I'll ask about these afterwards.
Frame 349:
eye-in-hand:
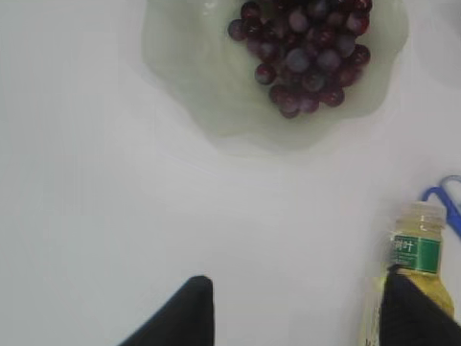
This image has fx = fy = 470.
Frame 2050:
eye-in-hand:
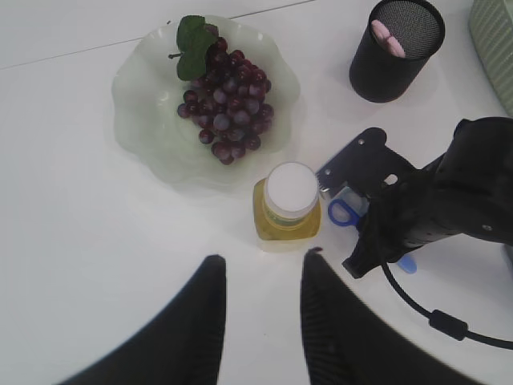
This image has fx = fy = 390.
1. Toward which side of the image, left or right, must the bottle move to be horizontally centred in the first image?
left
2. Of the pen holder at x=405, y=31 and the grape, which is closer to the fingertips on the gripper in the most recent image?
grape
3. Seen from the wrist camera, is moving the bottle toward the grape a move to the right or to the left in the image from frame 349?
left
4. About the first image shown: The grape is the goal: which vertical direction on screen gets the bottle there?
up
